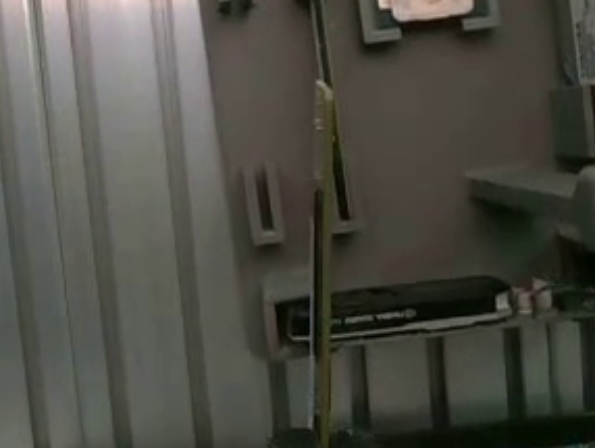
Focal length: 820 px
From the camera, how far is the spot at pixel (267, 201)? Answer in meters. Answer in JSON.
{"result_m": 0.384}
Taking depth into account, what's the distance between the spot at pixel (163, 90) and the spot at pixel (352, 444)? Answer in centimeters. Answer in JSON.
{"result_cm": 28.1}
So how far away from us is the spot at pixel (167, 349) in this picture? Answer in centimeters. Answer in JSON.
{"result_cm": 40.6}
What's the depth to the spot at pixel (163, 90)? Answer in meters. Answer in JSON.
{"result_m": 0.393}
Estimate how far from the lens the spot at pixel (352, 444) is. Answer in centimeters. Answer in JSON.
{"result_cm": 14.1}
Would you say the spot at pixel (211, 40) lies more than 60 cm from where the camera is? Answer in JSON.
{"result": false}
